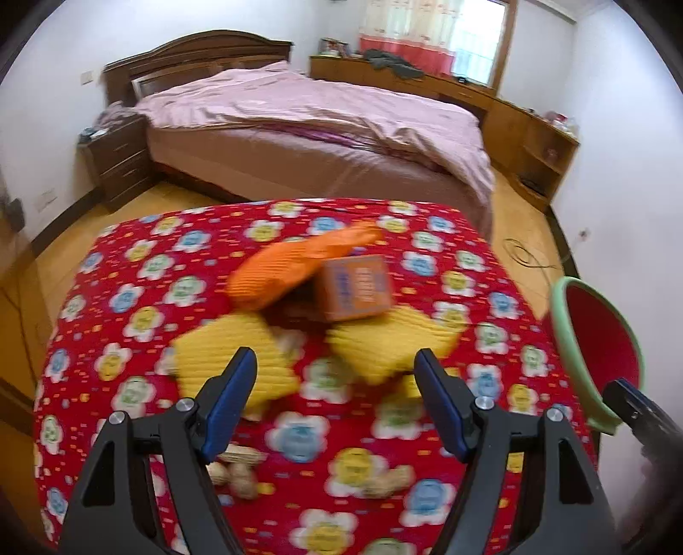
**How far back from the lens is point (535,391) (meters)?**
Roughly 0.182 meters.

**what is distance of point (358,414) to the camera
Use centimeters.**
16.8 centimeters from the camera.

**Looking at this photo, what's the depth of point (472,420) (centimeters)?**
About 6.8 centimeters.

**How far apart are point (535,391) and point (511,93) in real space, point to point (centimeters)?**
It's about 351.1 centimeters.

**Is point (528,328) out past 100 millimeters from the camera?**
Yes.

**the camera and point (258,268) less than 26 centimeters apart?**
Yes.

